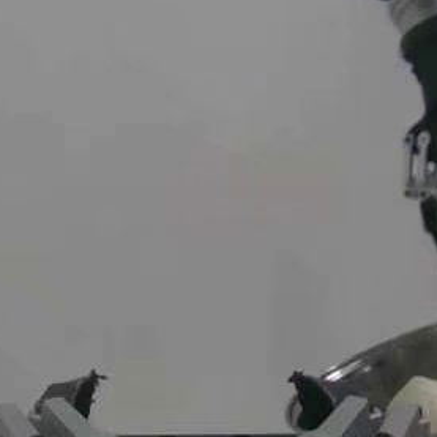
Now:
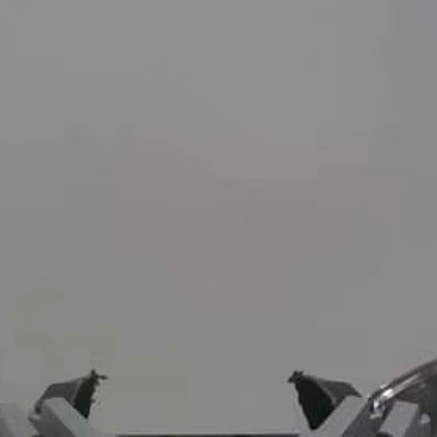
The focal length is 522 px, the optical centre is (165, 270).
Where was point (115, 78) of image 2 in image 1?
[78, 57]
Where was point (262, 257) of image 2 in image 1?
[221, 243]
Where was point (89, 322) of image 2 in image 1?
[45, 304]
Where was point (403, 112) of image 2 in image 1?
[362, 105]
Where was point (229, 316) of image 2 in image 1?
[187, 300]
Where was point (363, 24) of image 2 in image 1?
[326, 16]
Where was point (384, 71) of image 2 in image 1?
[345, 64]
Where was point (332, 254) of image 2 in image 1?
[289, 242]
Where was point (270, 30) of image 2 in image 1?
[235, 17]
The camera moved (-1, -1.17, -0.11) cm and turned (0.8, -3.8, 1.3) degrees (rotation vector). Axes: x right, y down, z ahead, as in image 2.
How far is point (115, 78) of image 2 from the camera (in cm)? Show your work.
Same point in image 1: (78, 57)
Lens distortion: small
With the camera's turn undone = (78, 57) rotated by (-0.8, 3.8, -1.3) degrees = (109, 69)
Parallax in y = 69 - 78 = -9 px, too small to triangulate
Estimated depth ≈ 71.9 cm
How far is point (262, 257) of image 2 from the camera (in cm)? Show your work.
Same point in image 1: (221, 243)
Lens distortion: small
With the camera's turn undone = (221, 243) rotated by (-0.8, 3.8, -1.3) degrees = (256, 248)
Parallax in y = 248 - 257 = -9 px, too small to triangulate
Estimated depth ≈ 72.8 cm
